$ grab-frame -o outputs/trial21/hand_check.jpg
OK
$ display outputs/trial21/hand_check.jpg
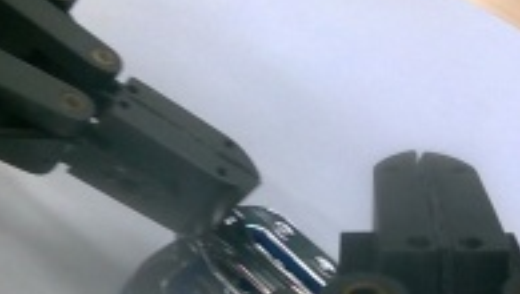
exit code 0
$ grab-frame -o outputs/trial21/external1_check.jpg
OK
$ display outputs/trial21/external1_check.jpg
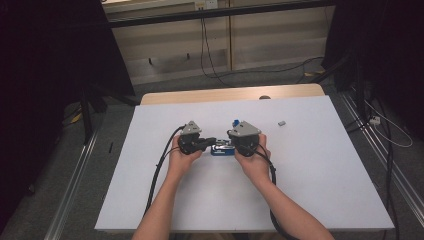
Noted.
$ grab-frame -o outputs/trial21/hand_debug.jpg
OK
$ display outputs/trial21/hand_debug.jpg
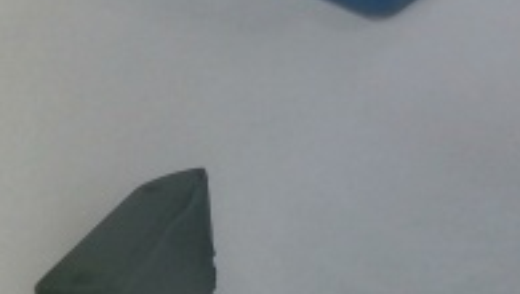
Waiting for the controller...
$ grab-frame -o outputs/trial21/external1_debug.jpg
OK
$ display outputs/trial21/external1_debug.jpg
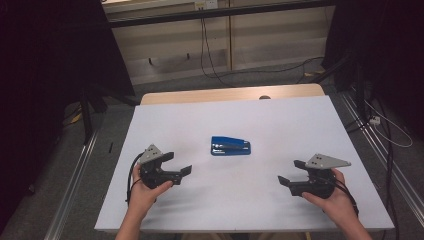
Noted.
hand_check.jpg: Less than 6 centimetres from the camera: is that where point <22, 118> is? no
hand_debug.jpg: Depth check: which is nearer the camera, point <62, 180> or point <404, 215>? point <404, 215>
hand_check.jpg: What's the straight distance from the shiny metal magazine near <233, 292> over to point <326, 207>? 6.0 centimetres
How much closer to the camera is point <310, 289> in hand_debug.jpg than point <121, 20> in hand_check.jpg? 12.8 centimetres
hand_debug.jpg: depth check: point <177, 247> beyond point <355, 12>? no
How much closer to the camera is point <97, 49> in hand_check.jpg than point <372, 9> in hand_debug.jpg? 7.3 centimetres
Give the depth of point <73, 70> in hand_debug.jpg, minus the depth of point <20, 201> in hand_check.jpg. 4.1 centimetres
